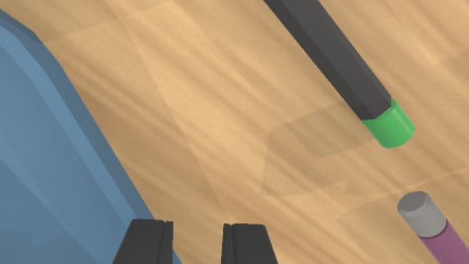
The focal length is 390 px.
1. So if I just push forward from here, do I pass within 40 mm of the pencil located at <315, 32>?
no
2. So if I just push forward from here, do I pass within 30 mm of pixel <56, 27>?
no
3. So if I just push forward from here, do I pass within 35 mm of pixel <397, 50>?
no
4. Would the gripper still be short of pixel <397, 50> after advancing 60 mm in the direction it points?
no
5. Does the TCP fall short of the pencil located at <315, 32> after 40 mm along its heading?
no
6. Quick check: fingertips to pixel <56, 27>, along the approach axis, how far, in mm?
Close to 23 mm.
